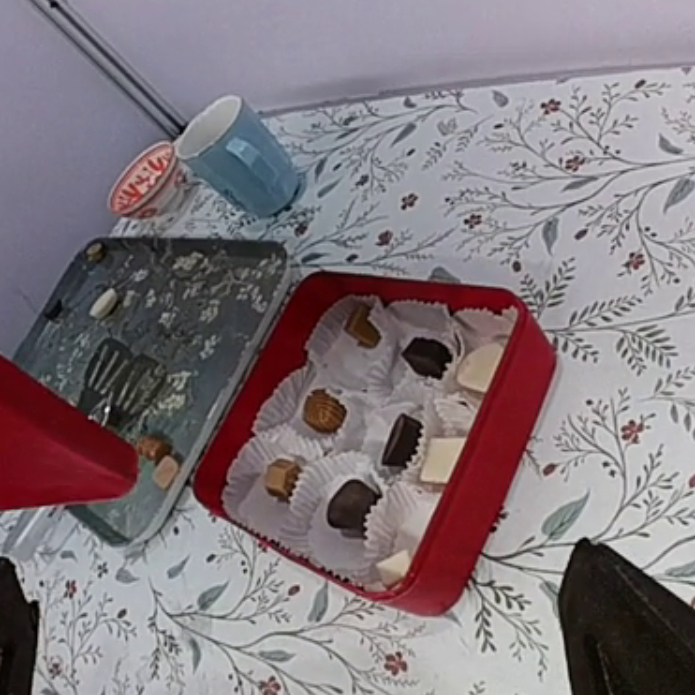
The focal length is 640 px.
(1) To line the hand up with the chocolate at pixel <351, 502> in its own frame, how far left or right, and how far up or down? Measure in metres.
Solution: Right 0.036 metres, then down 0.195 metres
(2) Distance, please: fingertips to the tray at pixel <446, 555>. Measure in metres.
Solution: 0.232 metres
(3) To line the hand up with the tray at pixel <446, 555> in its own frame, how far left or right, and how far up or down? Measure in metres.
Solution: Right 0.078 metres, then down 0.167 metres
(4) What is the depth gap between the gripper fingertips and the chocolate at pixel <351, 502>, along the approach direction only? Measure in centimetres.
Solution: 21.0 centimetres
